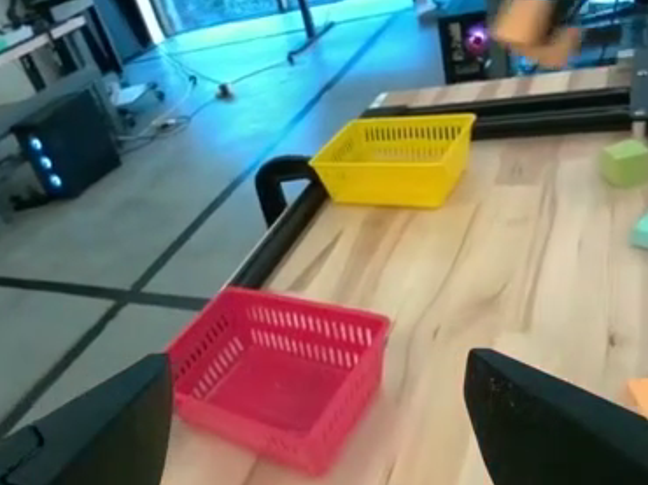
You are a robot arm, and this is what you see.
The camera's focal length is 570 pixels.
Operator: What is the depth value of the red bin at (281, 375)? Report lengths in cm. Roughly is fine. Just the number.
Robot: 45
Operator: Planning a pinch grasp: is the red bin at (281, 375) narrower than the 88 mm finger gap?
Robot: No.
